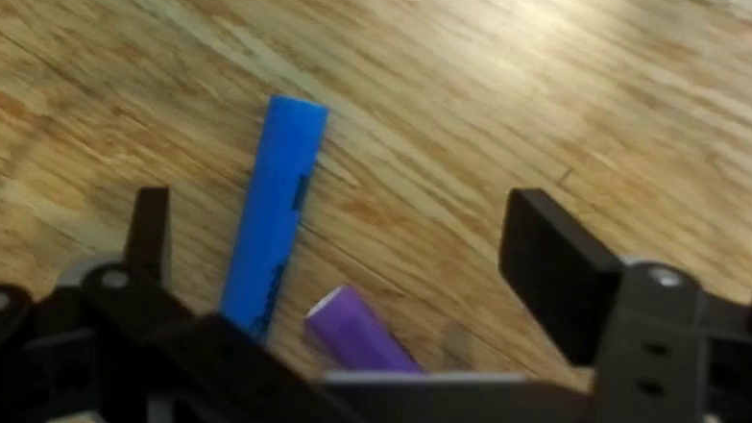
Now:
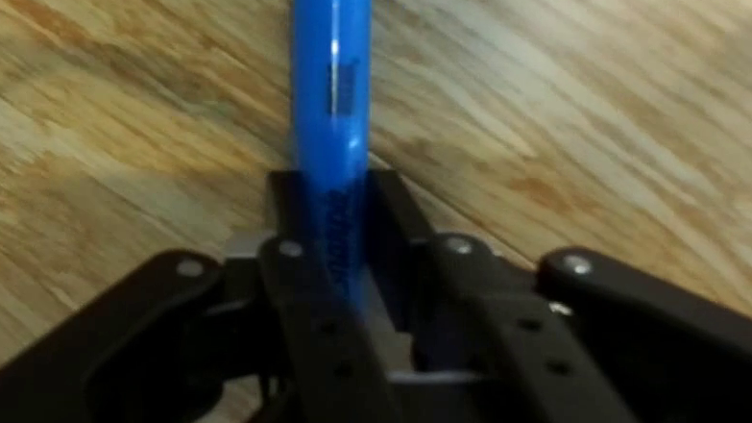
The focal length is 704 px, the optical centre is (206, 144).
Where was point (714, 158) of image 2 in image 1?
[483, 181]
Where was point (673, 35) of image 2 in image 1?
[449, 91]
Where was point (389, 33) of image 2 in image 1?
[249, 97]
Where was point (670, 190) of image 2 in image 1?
[455, 207]
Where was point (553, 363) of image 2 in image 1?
on the gripper
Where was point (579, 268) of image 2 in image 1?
on the gripper
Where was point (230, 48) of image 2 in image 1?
[134, 114]
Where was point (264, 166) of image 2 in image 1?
[164, 203]
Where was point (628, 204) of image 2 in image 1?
[426, 218]
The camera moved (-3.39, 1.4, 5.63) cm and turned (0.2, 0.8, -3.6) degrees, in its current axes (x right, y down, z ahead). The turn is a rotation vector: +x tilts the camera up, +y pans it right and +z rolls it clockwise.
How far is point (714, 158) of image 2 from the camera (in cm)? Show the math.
Same point in image 1: (483, 181)
Lens distortion: small
Corrected for the turn = (483, 181) rotated by (-0.2, -0.8, 3.6) degrees = (469, 200)
Parallax in x = 469 - 714 = -245 px
Pixels from centre = 469 - 206 = 263 px
Depth = (focal length × move right - pixels from centre × move ahead) / parallax = (704 × (-3.39) - 263 × 5.63) / (-245) = (-2386.56 - 1480.69) / (-245) = -3867.25 / (-245) = 15.8 cm
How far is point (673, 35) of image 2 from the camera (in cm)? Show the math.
Same point in image 1: (449, 91)
Lens distortion: small
Corrected for the turn = (449, 91) rotated by (-0.2, -0.8, 3.6) degrees = (441, 109)
Parallax in x = 441 - 673 = -232 px
Pixels from centre = 441 - 206 = 235 px
Depth = (focal length × move right - pixels from centre × move ahead) / parallax = (704 × (-3.39) - 235 × 5.63) / (-232) = (-2386.56 - 1323.05) / (-232) = -3709.61 / (-232) = 16.0 cm
